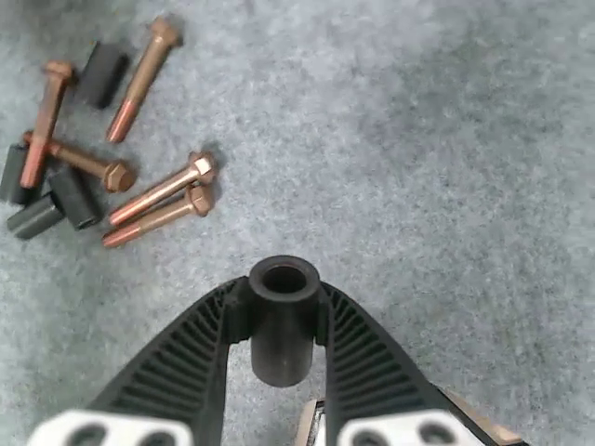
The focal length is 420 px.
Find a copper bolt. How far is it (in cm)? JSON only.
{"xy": [165, 36], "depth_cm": 23.2}
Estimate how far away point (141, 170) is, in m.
0.255
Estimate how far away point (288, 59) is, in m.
0.238
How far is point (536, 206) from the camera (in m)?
0.229
